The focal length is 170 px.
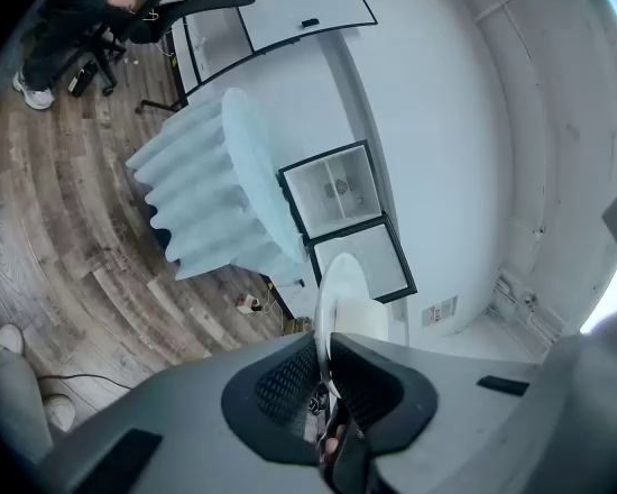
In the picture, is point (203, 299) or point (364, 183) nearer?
point (364, 183)

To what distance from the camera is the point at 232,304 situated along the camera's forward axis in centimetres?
125.1

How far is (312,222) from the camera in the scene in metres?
1.091

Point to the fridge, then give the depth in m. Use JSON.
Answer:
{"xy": [347, 221], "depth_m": 0.918}

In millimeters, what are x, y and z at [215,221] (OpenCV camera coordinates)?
(-298, -80, 515)

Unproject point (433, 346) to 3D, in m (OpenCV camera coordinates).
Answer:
(1.935, 1.606, 2.029)

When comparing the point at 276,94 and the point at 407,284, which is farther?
the point at 276,94

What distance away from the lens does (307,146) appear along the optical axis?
4.022ft

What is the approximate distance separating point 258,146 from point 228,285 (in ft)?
3.407

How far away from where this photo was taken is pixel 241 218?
50.3 cm

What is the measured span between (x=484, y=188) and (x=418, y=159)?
34.39 inches

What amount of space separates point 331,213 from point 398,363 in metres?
1.046

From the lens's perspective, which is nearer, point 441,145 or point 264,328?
point 441,145

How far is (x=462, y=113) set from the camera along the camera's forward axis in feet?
2.865

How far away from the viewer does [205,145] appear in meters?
0.427

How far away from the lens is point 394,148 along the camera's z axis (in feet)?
3.537

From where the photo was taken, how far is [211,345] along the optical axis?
3.025 ft

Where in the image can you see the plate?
(339, 295)

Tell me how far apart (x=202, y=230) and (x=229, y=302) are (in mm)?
882
